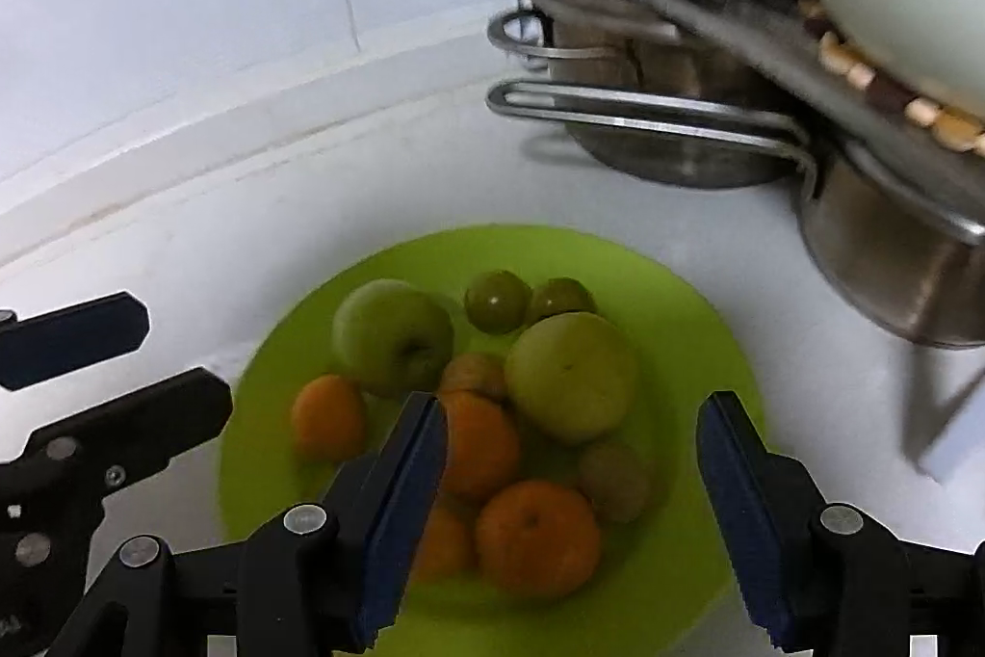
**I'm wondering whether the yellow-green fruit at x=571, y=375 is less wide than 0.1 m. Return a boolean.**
true

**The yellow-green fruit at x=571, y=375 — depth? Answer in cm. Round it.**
20 cm

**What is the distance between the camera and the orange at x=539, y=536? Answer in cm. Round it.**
17 cm

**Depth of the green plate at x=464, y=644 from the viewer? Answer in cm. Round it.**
16 cm

